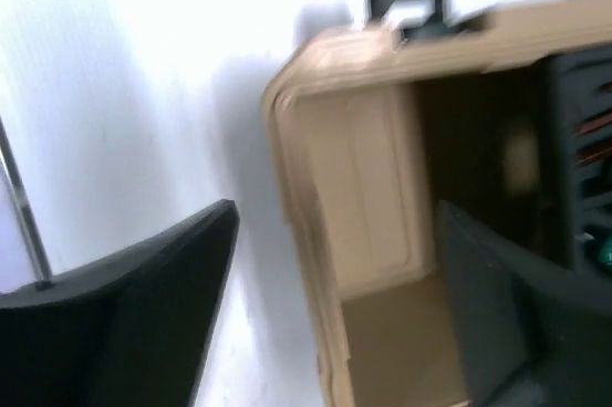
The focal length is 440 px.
How much lateral travel brings the tool tip in line with the box at pixel (390, 125)? Roughly is fine. Spell it out.
right: four centimetres
How far should I advance the hand so its fingertips are level with the box at pixel (390, 125)? Roughly is fine. Spell it out.
twenty centimetres
